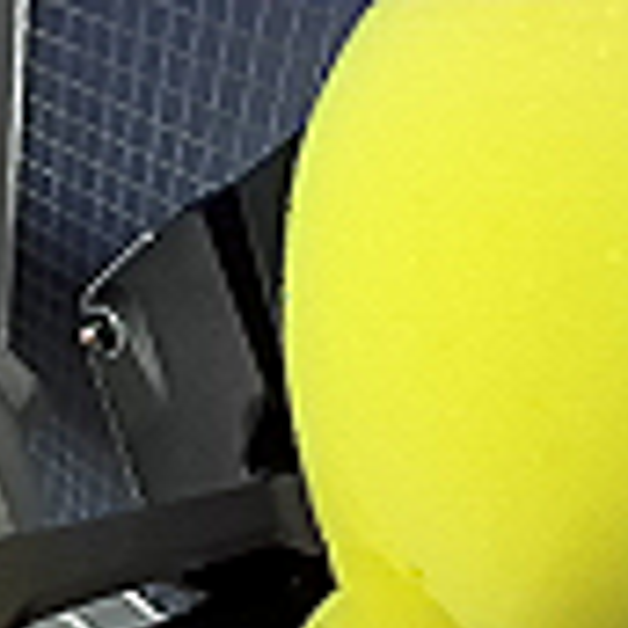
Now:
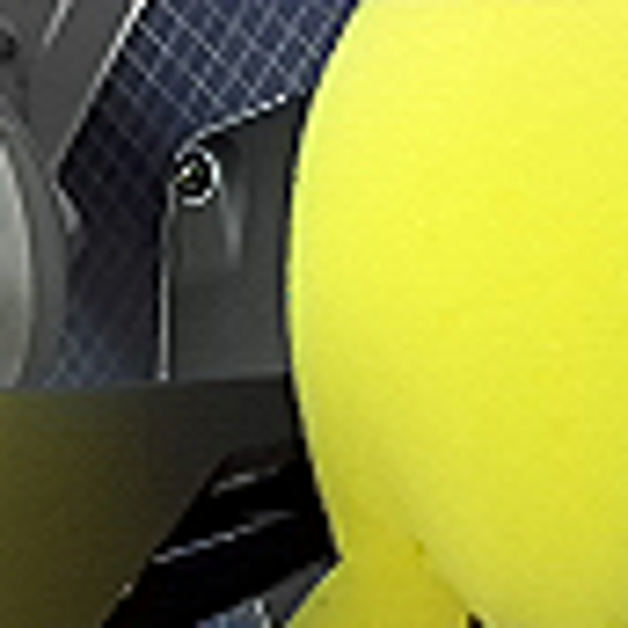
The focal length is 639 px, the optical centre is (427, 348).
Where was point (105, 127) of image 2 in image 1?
[34, 265]
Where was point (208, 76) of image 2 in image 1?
[101, 190]
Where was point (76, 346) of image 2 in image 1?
[88, 470]
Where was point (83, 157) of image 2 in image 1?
[29, 298]
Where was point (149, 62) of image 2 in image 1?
[47, 193]
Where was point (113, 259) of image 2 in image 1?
[87, 384]
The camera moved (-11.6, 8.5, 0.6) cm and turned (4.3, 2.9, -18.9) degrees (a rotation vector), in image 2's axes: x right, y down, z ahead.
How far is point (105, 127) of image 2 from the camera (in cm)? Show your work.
Same point in image 1: (34, 265)
Lens distortion: small
With the camera's turn undone = (34, 265) rotated by (-4.3, -2.9, 18.9) degrees = (36, 181)
Parallax in x = 36 - 105 = -69 px
Pixels from centre = 36 - 427 = -391 px
Depth = (focal length × move right - pixels from centre × move ahead) / parallax = (639 × (-11.6) - (-391) × 0.6) / (-69) = (-7412.4 - (-234.6)) / (-69) = -7177.8 / (-69) = 104.0 cm
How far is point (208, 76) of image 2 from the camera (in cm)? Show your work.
Same point in image 1: (101, 190)
Lens distortion: small
With the camera's turn undone = (101, 190) rotated by (-4.3, -2.9, 18.9) degrees = (129, 134)
Parallax in x = 129 - 208 = -79 px
Pixels from centre = 129 - 427 = -298 px
Depth = (focal length × move right - pixels from centre × move ahead) / parallax = (639 × (-11.6) - (-298) × 0.6) / (-79) = (-7412.4 - (-178.8)) / (-79) = -7233.6 / (-79) = 91.6 cm
